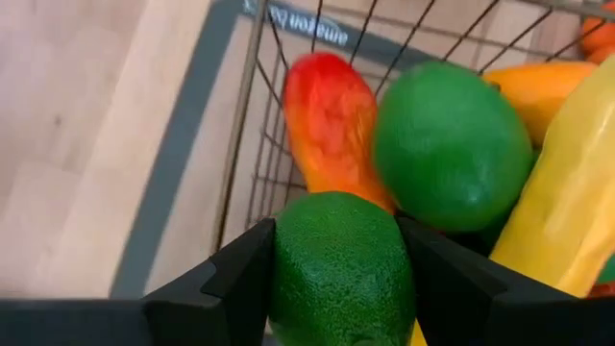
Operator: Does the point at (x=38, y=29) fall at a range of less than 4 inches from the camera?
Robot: No
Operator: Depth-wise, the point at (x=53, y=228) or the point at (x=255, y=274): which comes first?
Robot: The point at (x=255, y=274), I think.
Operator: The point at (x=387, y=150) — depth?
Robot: I'd estimate 5.5 inches.
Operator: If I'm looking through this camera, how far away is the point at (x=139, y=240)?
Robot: Close to 9.9 inches.
